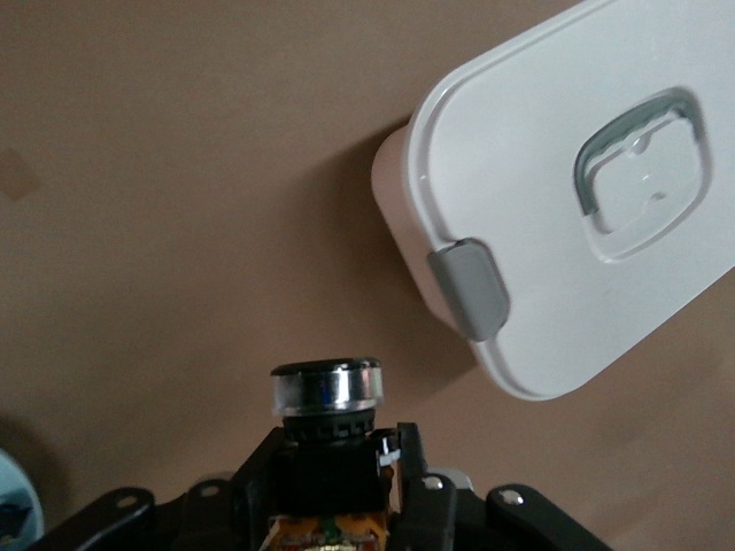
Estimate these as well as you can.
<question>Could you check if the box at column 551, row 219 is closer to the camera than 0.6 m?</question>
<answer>Yes</answer>
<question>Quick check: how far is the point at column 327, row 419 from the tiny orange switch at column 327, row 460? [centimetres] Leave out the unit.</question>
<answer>1.2</answer>
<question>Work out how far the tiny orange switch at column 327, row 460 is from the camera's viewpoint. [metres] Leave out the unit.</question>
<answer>0.125</answer>
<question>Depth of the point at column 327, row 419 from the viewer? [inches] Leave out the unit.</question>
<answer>5.2</answer>
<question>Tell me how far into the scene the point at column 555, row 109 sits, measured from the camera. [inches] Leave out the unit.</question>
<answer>10.7</answer>
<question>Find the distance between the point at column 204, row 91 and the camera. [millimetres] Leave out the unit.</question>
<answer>339</answer>
